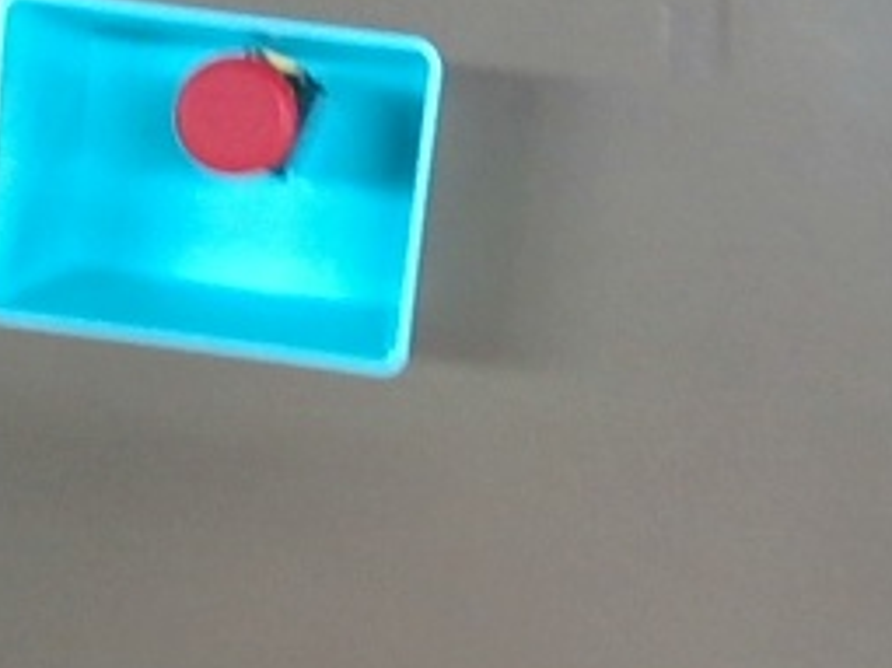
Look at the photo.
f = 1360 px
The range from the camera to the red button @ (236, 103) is 42 cm.
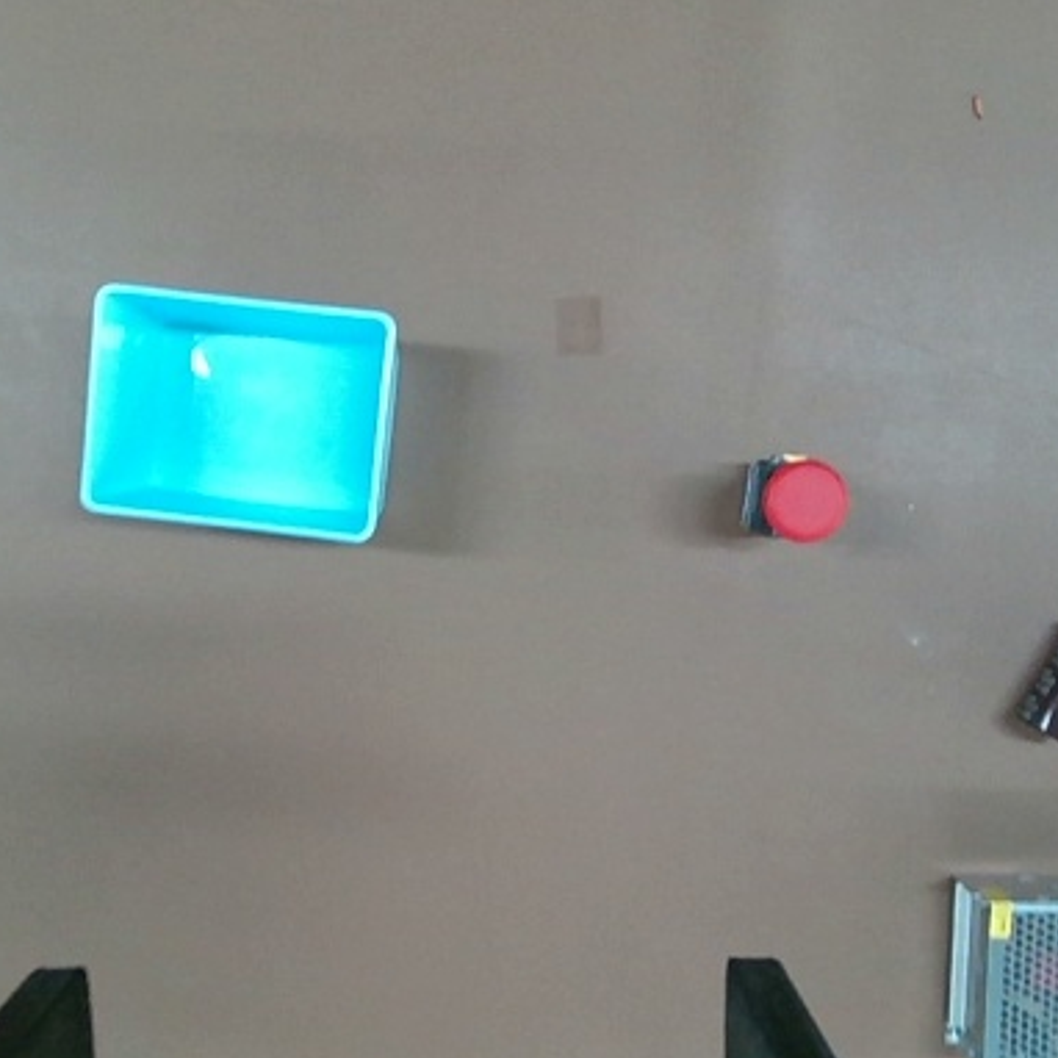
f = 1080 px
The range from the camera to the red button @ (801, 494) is 49 cm.
